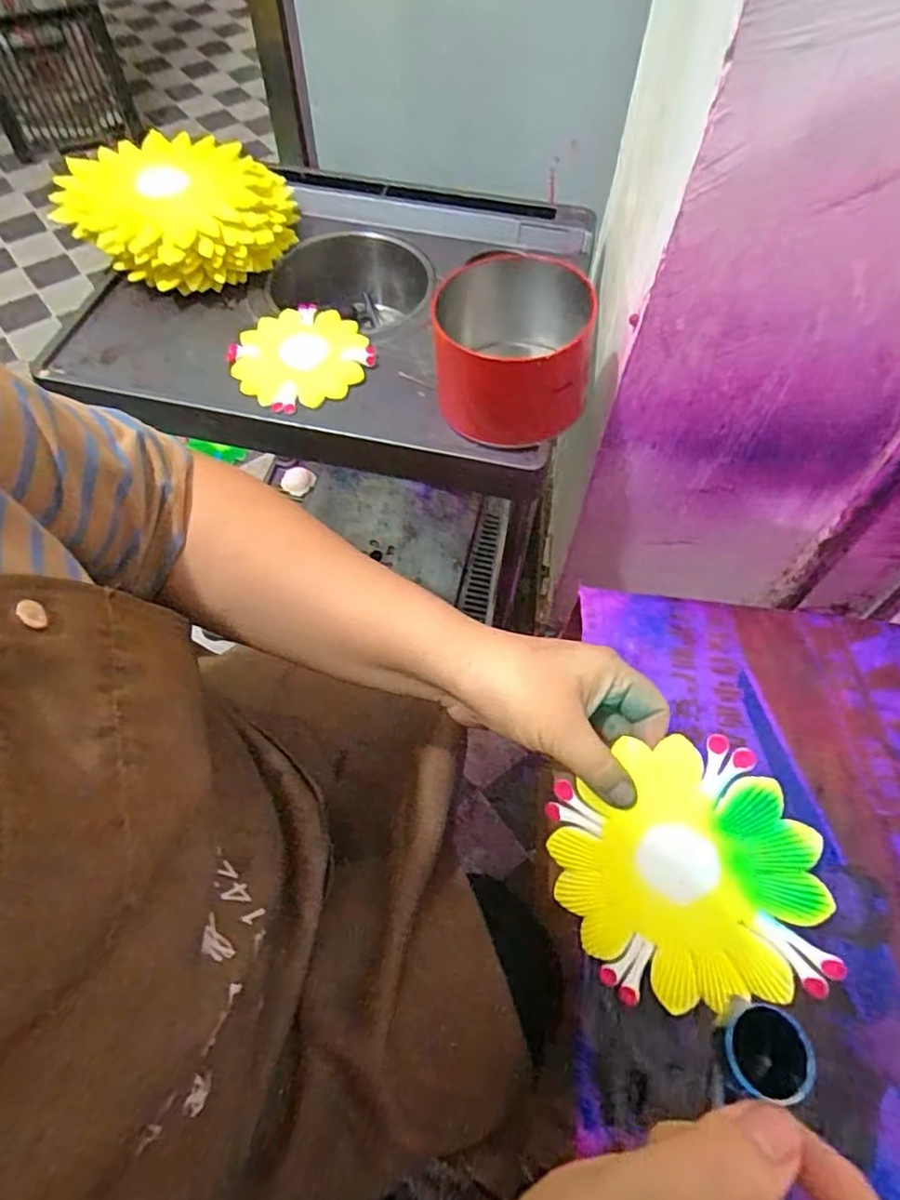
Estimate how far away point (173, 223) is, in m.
0.619
